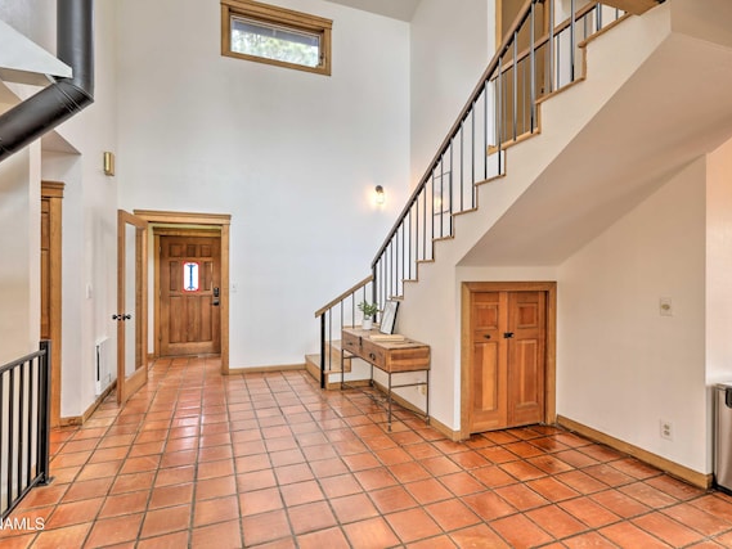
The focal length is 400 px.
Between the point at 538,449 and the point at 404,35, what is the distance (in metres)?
6.28

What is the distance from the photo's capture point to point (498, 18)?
14.9ft

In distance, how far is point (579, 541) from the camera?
2099 mm

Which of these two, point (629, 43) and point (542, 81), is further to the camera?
point (542, 81)

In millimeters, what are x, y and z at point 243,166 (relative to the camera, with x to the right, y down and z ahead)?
(-1727, -1521, 5552)

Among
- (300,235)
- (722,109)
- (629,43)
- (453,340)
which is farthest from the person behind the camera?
(300,235)

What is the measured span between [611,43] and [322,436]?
10.7 ft

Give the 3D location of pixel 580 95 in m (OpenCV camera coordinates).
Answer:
(1.12, -0.93, 2.12)

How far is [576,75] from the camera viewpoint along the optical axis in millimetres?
3816

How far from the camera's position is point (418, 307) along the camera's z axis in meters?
3.88

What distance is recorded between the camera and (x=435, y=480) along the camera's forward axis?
2.70m

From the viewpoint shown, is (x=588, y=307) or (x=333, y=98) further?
(x=333, y=98)

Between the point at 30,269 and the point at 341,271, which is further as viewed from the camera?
the point at 341,271

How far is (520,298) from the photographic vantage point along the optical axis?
3.67 meters

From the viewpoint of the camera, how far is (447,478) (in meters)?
2.72

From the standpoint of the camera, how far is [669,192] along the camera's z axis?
9.40 feet

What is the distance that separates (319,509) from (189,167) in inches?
181

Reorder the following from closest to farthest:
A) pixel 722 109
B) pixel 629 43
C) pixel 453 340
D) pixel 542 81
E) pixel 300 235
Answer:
pixel 629 43 → pixel 722 109 → pixel 453 340 → pixel 542 81 → pixel 300 235

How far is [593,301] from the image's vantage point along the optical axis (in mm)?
3437

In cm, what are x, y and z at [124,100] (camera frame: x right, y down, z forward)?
(-309, -222, 498)

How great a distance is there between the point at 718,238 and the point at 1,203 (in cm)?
460

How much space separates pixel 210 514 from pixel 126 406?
2.37 meters

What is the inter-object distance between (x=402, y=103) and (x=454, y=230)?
4.05 meters
